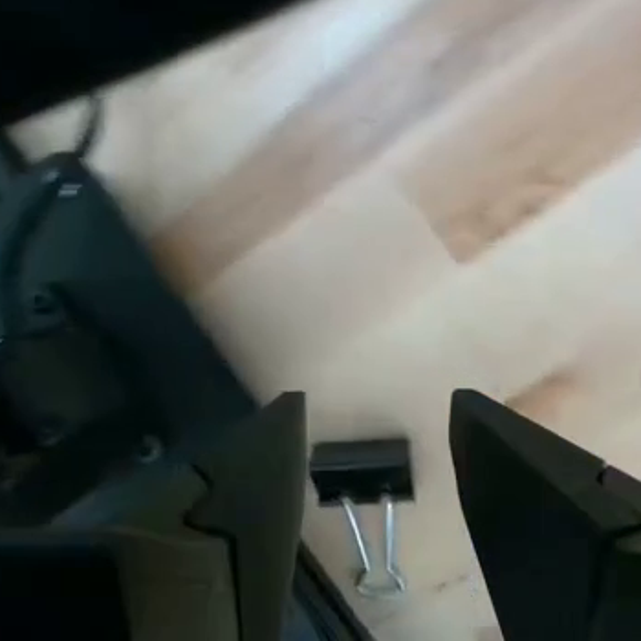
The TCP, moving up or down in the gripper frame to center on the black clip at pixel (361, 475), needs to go 5.8 centimetres down.
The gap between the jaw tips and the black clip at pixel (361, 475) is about 8.7 centimetres.
